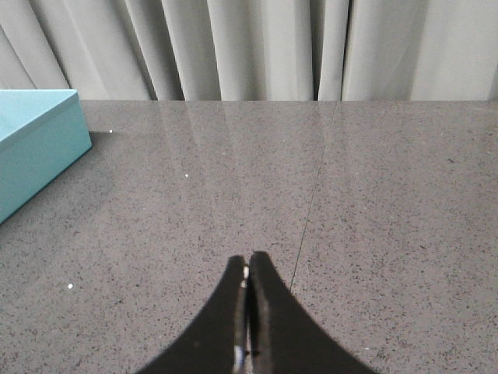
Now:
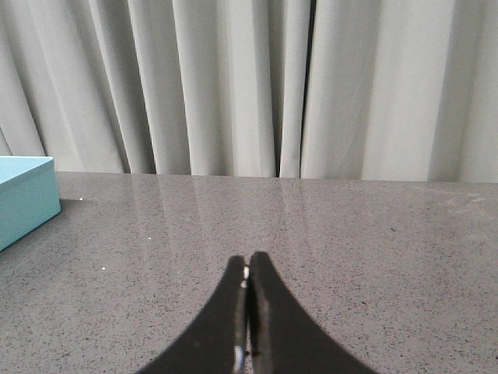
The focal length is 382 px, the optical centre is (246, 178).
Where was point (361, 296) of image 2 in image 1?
[419, 239]
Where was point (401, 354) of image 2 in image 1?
[467, 305]
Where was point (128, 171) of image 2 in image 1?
[154, 98]
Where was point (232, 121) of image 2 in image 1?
[265, 37]
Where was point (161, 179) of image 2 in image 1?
[190, 106]
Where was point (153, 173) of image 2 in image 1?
[181, 99]
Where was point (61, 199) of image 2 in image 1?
[90, 132]
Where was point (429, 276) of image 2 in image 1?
[495, 215]
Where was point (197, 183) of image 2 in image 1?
[229, 110]
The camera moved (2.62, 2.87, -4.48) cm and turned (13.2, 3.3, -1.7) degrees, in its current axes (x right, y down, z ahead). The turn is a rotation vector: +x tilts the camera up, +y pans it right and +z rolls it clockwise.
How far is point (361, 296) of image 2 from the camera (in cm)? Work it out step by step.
Match in image 1: (419, 239)
Lens distortion: small
With the camera's turn undone = (419, 239) rotated by (-13.2, -3.3, 1.7) degrees = (400, 337)
Parallax in y = 337 − 296 = 41 px
Pixels from centre = 337 − 178 = 159 px
Depth = (focal length × move down − pixels from centre × move ahead) / parallax = (382 × 2.87 − 159 × (-4.48)) / 41 = (1096.34 − (-712.32)) / 41 = 1808.66 / 41 = 44.1 cm
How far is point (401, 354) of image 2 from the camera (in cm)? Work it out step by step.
Match in image 1: (467, 305)
Lens distortion: small
With the camera's turn undone = (467, 305) rotated by (-13.2, -3.3, 1.7) degrees = (456, 414)
Parallax in y = 414 − 354 = 60 px
Pixels from centre = 414 − 178 = 236 px
Depth = (focal length × move down − pixels from centre × move ahead) / parallax = (382 × 2.87 − 236 × (-4.48)) / 60 = (1096.34 − (-1057.28)) / 60 = 2153.62 / 60 = 35.9 cm
